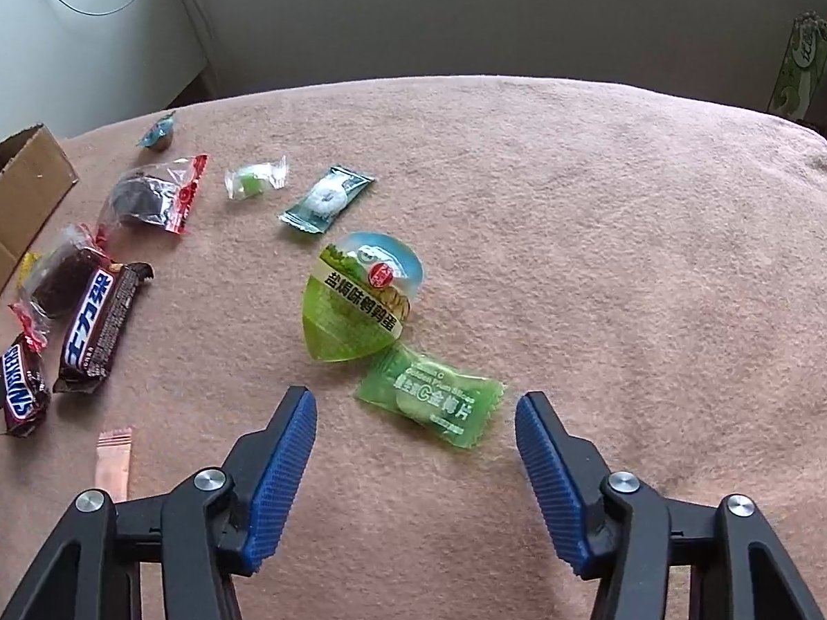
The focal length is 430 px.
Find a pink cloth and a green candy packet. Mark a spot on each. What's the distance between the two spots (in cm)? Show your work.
Pink cloth: pixel (679, 268), depth ≈ 15.4 cm
Green candy packet: pixel (452, 403), depth ≈ 13.5 cm
Difference across the image ≈ 10.9 cm
Depth difference = 15.4 − 13.5 = 1.9 cm
Distance = √(difference across the image² + depth difference²) = √(10.9² + 1.9²) = 11.1 cm
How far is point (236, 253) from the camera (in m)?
0.195
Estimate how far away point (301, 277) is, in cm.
18.1
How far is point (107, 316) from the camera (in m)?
0.165
